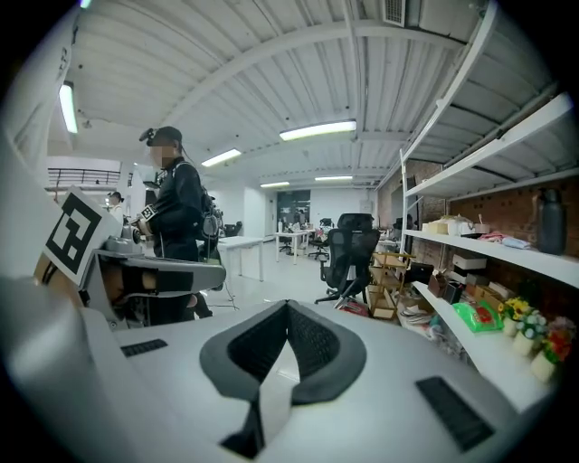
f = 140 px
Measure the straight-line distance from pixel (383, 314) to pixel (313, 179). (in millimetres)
4558 millimetres.
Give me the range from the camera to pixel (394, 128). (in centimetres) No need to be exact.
178 centimetres.
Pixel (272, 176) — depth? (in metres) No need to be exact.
5.01 metres.
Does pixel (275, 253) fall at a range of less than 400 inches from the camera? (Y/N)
Y.
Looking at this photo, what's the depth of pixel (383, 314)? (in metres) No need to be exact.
1.17 metres.
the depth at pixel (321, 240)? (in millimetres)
3858 millimetres.
